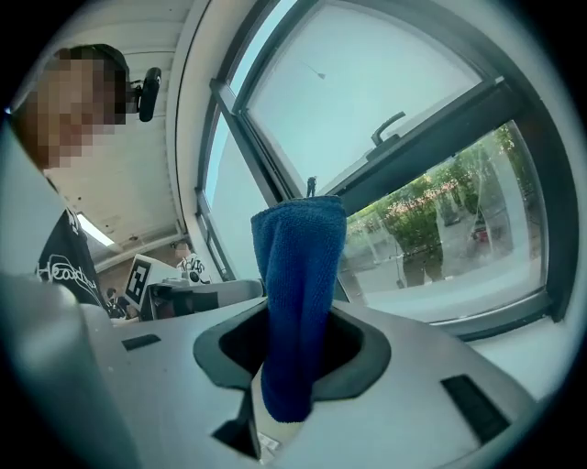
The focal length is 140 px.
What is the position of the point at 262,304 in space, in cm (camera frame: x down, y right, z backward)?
(4.9, -2.1, -8.5)

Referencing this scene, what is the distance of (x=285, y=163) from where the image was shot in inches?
24.03

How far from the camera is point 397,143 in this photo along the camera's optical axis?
27.9 cm

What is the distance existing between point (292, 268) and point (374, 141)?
478mm

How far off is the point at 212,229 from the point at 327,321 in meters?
2.28

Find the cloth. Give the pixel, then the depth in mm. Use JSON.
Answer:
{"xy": [300, 294], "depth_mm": 72}

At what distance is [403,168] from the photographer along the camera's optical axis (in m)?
0.30

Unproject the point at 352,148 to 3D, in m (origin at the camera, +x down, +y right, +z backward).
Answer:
(-0.284, 0.200, -0.412)

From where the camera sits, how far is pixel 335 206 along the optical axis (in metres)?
0.08

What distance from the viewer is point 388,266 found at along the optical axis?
1.745ft

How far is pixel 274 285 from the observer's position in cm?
7.6

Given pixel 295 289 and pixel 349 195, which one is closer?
pixel 295 289

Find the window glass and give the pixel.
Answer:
(385, 83)

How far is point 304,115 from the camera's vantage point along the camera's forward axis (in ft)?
1.56

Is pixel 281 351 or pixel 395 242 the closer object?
pixel 281 351

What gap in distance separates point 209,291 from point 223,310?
62 millimetres

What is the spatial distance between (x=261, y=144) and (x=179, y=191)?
7.070 feet

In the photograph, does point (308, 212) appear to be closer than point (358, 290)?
Yes

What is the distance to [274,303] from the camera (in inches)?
2.99
